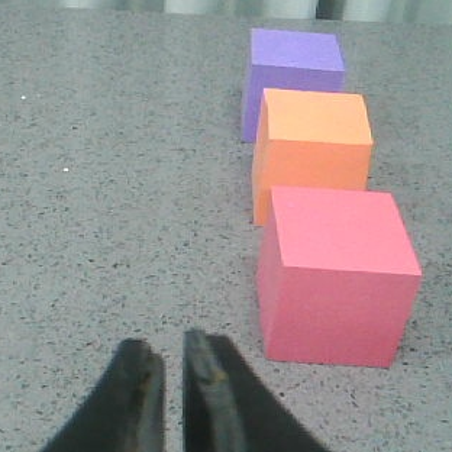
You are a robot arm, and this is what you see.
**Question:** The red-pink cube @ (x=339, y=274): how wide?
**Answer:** I'd estimate 79 mm.

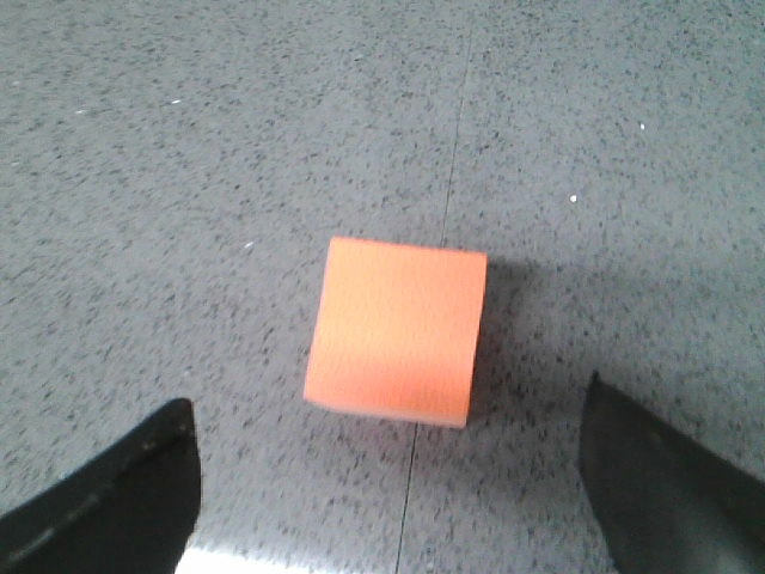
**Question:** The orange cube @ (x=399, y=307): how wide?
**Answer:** I'd estimate 58 mm.

